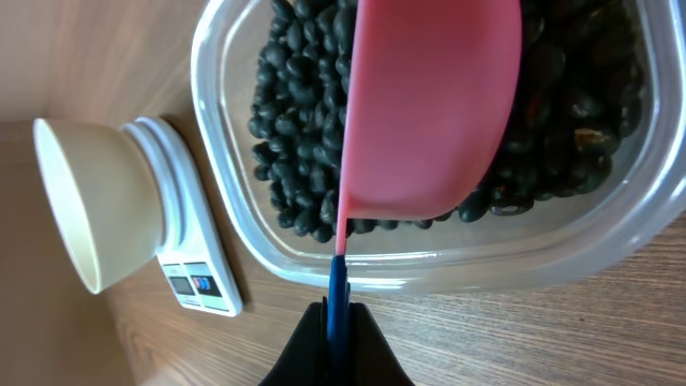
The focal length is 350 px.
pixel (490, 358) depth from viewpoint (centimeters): 17.2
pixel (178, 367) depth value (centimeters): 59.8
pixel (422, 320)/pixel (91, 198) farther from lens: pixel (91, 198)
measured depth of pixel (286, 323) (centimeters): 30.1
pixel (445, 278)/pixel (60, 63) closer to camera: pixel (445, 278)
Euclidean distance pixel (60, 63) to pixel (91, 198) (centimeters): 53.7
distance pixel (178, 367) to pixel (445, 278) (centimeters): 65.3
